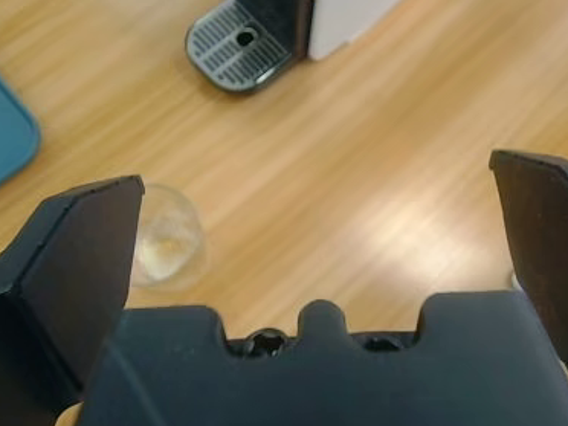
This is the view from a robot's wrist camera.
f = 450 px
camera-to-surface at 280,8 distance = 38 cm
range to the surface at 267,292 = 39 cm
the surface at 61,179 range from camera = 41 cm
distance from the surface at 61,179 to the surface at 330,222 = 24 cm
the surface at 489,71 camera depth = 45 cm
